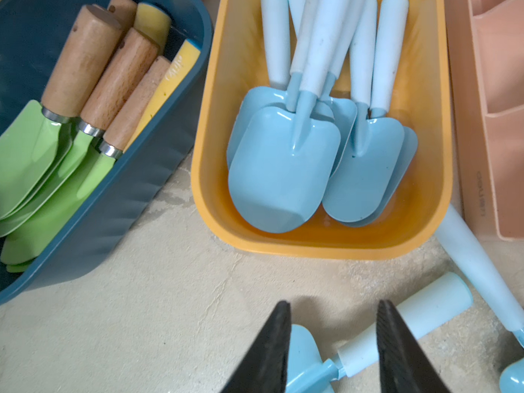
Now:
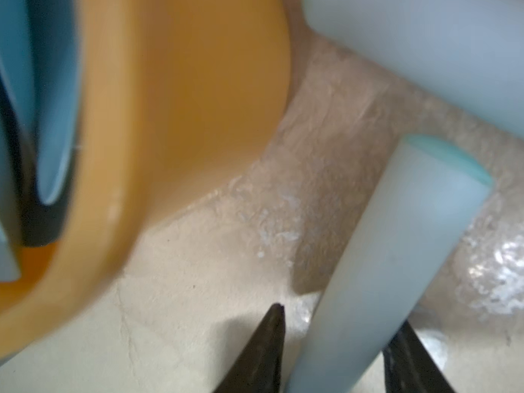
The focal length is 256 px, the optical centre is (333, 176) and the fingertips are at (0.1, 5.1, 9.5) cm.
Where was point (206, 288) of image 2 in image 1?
[301, 285]
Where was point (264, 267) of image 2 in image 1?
[342, 288]
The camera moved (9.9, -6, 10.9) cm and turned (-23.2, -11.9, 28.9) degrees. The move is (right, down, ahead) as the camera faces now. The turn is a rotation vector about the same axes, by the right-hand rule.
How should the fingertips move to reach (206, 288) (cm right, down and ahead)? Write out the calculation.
Same point in image 1: (301, 285)
Lens distortion: small
Corrected for the turn = (301, 285) rotated by (23.2, 11.9, -28.9) degrees = (381, 168)
Parallax in x = 381 - 206 = 175 px
Pixels from centre = 381 - 333 = 48 px
Depth = (focal length × move right - pixels from centre × move ahead) / parallax = (256 × 9.9 - 48 × 10.9) / 175 = (2534.4 - 523.2) / 175 = 2011.2 / 175 = 11.5 cm
Right of the camera ≈ -5.7 cm
Down from the camera ≈ 4.7 cm
From the fingertips = (right, down, depth) - fingertips = (-5.7, 4.7, 11.5) - (0.1, 5.1, 9.5) = (-5.8, -0.4, 2.0) cm
Between the fingers? no
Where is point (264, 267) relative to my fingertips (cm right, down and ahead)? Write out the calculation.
Same point in image 1: (342, 288)
Lens distortion: small
Corrected for the turn = (342, 288) rotated by (23.2, 11.9, -28.9) degrees = (419, 154)
Parallax in x = 419 - 264 = 155 px
Pixels from centre = 419 - 333 = 86 px
Depth = (focal length × move right - pixels from centre × move ahead) / parallax = (256 × 9.9 - 86 × 10.9) / 155 = (2534.4 - 937.4) / 155 = 1597 / 155 = 10.3 cm
Right of the camera ≈ -2.8 cm
Down from the camera ≈ 3.4 cm
From the fingertips = (right, down, depth) - fingertips = (-2.8, 3.4, 10.3) - (0.1, 5.1, 9.5) = (-2.9, -1.7, 0.8) cm
Between the fingers? maybe
